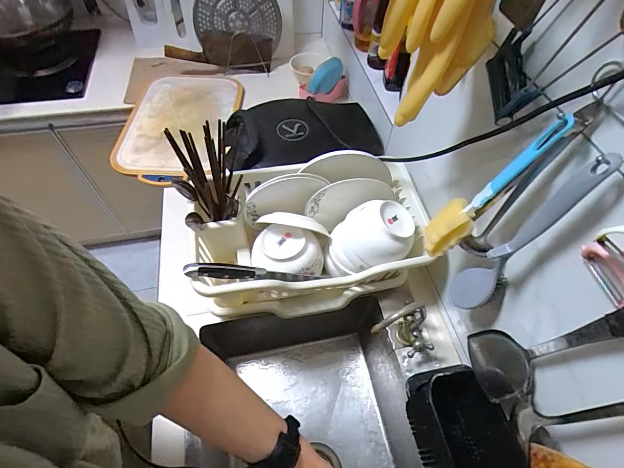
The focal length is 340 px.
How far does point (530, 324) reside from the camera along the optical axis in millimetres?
434

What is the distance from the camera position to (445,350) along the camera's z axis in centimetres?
63.9

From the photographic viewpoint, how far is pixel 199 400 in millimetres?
356

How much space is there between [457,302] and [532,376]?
0.126m

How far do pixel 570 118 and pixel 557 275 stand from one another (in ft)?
0.588

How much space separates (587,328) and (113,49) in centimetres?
163.7

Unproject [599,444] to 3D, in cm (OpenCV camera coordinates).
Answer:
(30.9, 22.6, 36.3)

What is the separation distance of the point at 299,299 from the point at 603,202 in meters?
0.476

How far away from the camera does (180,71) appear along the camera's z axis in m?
1.137

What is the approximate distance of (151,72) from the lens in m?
1.210

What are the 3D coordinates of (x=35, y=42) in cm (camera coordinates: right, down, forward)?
(-81.8, -56.7, 100.2)

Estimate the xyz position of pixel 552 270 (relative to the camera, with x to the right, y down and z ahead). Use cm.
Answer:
(28.1, 4.3, 39.5)

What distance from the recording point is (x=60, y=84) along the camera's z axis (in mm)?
1089

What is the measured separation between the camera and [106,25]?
1319 mm

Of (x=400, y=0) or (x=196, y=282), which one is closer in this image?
(x=400, y=0)

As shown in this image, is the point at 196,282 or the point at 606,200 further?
the point at 196,282

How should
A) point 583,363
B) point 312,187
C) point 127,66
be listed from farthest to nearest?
point 127,66
point 312,187
point 583,363

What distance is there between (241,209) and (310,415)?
1.557 ft

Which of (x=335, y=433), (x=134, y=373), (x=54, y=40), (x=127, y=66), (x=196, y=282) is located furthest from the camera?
(x=127, y=66)

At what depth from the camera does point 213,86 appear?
102.5 centimetres

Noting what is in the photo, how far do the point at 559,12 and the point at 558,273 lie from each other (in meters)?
0.272

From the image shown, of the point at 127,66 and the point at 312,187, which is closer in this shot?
the point at 312,187

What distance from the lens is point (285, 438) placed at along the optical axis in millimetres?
418
